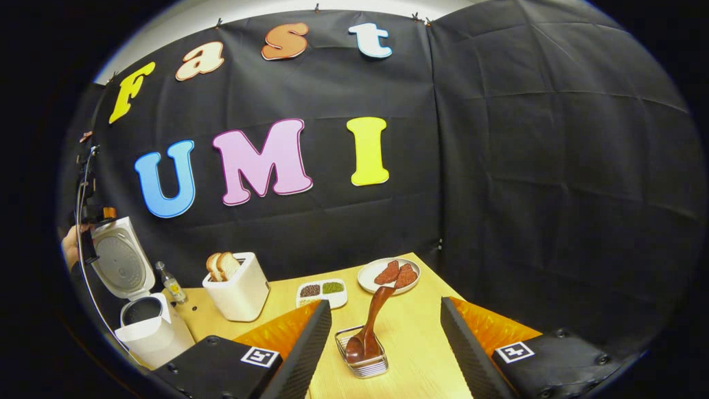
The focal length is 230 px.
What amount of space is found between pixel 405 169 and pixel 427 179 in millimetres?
127

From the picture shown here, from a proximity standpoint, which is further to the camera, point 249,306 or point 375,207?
point 375,207

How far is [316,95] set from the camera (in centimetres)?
78.1

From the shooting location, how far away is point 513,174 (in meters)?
0.65

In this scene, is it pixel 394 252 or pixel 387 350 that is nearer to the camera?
pixel 387 350

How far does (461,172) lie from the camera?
88.4 cm

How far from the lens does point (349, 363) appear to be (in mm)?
282

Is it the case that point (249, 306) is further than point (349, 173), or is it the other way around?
point (349, 173)

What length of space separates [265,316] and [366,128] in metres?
0.85

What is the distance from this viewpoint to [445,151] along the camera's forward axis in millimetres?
922

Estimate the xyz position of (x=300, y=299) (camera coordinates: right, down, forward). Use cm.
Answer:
(-17.4, 34.5, 59.9)

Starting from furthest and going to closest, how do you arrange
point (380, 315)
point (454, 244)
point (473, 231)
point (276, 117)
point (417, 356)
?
point (454, 244)
point (473, 231)
point (276, 117)
point (380, 315)
point (417, 356)

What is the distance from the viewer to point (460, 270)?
37.14 inches

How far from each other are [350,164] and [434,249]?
2.116 feet

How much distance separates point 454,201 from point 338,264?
615 mm

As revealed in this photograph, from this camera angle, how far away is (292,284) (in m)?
0.70

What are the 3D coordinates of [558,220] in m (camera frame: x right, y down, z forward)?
(0.680, 0.079, 0.498)

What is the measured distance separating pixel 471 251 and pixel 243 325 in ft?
3.16

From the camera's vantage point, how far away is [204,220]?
0.74 m

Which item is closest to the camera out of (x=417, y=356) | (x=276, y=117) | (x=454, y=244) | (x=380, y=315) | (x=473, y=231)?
(x=417, y=356)

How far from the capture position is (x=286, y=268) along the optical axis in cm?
85.1

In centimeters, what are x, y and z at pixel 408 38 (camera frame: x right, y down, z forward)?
(24.0, -96.1, 83.0)

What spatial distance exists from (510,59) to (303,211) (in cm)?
108.2
